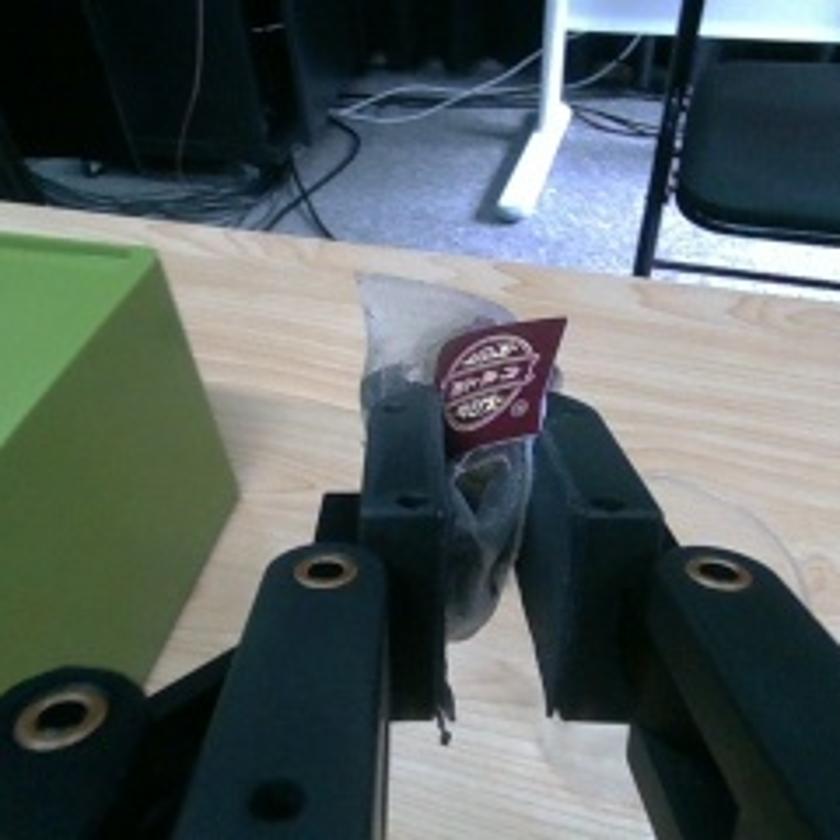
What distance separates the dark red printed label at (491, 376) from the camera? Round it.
4 inches from the camera.
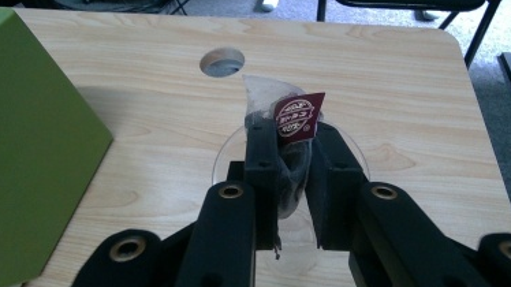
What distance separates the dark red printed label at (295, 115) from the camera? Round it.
4 inches from the camera.
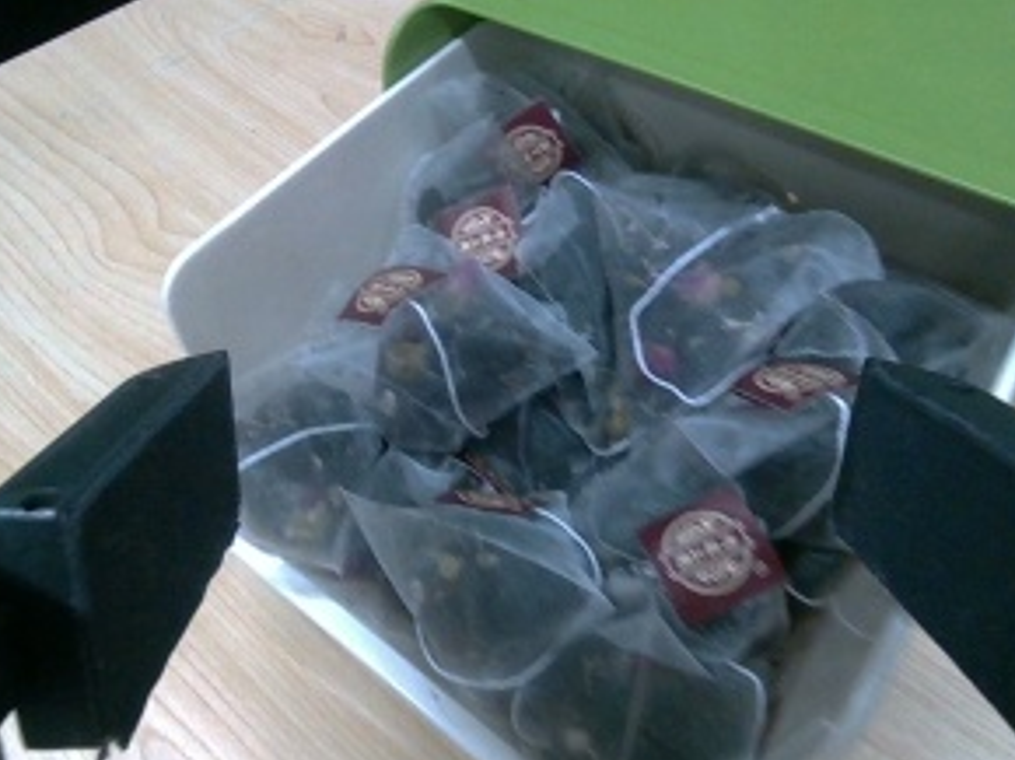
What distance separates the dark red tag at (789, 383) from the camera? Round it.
5 inches from the camera.
